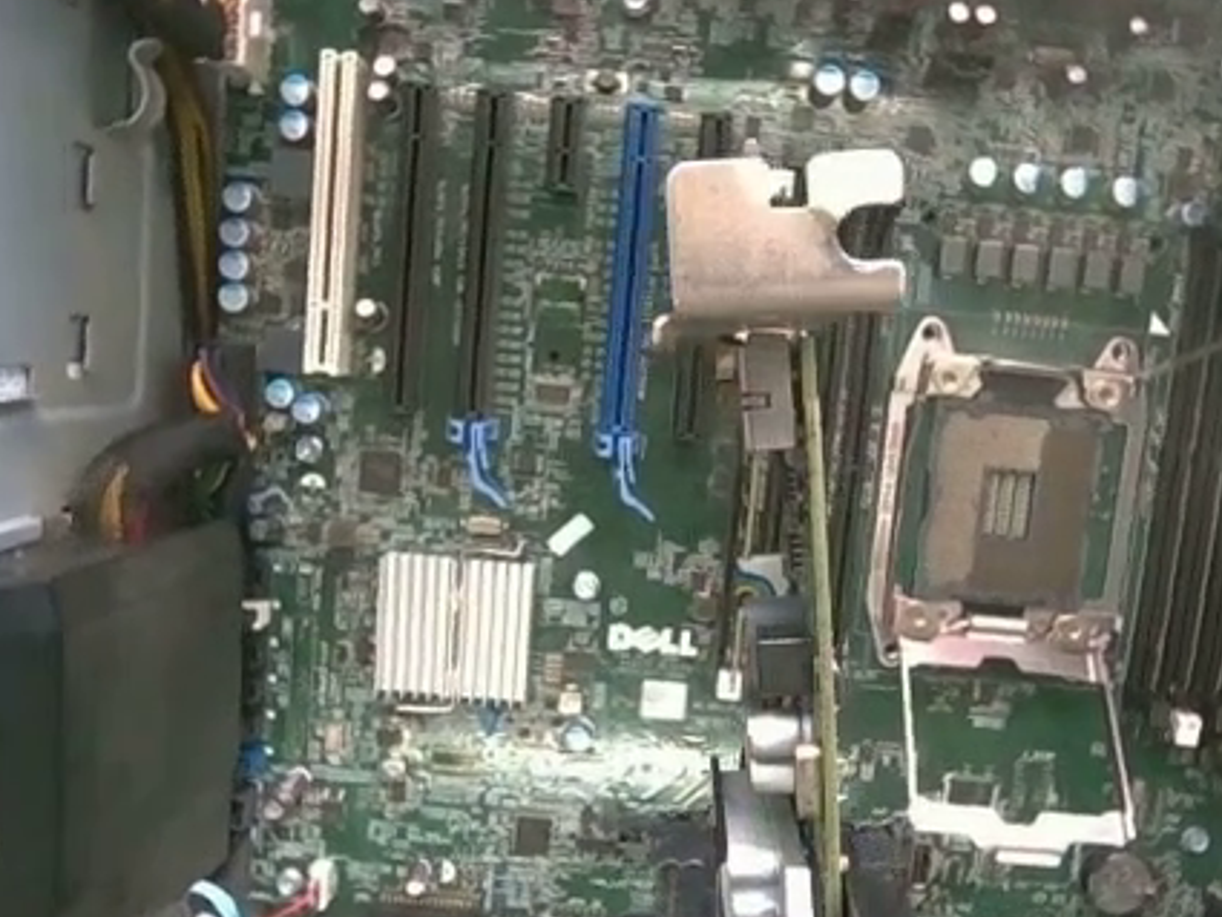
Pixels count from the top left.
Operator: Is the strip of image to the left of the CPU socket wider than the strip to its right?
[1] no [2] yes
Robot: 2
Operator: Which way should the gripper drift, left or right, to bump into the CPU socket?
[1] left [2] right
Robot: 2
